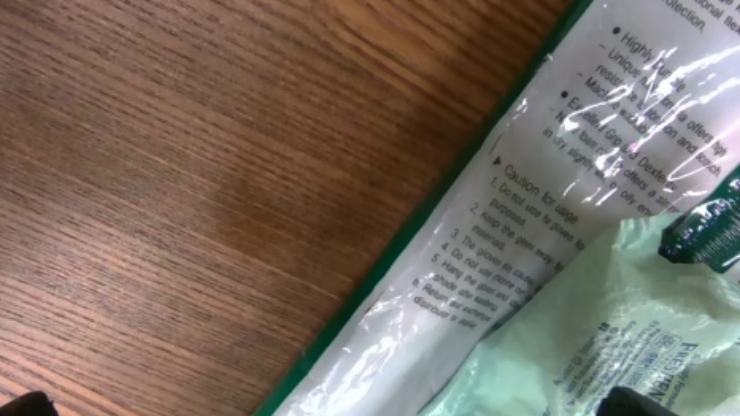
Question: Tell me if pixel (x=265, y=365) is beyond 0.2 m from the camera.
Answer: nope

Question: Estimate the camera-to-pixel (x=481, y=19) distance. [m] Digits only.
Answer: 0.119

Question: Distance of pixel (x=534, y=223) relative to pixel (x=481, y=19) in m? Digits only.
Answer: 0.047

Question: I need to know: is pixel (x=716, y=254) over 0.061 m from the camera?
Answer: yep

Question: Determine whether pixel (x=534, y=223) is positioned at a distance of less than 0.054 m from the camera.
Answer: nope

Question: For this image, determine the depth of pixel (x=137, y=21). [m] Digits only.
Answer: 0.116

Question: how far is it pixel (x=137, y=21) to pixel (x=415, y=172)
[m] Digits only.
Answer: 0.074

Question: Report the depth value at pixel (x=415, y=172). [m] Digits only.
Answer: 0.129

